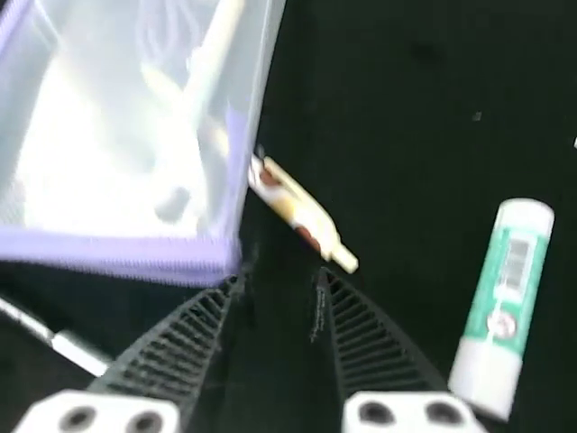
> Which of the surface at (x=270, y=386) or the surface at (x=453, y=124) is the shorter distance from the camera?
surface at (x=270, y=386)
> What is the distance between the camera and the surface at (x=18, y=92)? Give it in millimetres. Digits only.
207
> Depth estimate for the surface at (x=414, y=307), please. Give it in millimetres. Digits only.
168
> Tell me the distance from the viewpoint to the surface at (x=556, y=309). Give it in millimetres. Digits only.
167
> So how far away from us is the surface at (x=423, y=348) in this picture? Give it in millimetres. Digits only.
162
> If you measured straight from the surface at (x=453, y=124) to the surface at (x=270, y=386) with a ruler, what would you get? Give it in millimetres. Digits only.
146
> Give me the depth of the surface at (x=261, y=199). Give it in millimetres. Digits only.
184
